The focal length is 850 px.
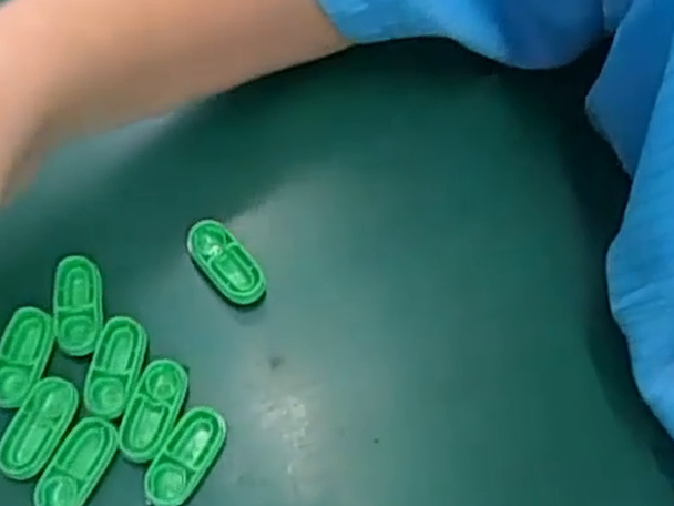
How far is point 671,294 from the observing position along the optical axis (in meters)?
0.246

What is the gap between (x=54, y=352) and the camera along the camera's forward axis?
284mm

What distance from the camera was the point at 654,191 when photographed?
24.1 centimetres

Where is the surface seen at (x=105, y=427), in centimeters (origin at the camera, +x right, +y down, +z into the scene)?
(-7.5, 5.7, 27.4)

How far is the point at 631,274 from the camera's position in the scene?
10.22 inches

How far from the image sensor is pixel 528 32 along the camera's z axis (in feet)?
1.026

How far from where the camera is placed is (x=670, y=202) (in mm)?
237

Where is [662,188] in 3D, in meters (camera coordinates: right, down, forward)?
(0.089, -0.017, 0.238)

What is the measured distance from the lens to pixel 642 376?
26.6cm

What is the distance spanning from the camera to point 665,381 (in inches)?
10.47

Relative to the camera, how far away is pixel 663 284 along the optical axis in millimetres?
247
